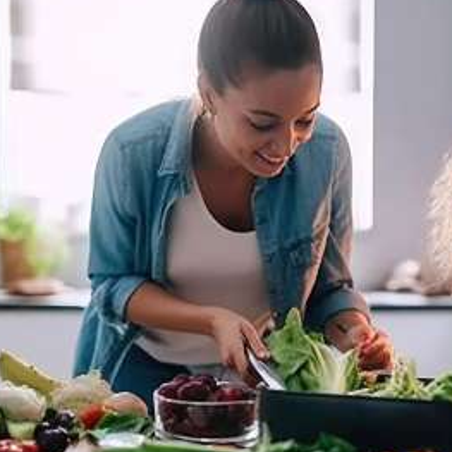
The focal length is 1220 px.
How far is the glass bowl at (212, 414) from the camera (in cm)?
148.6
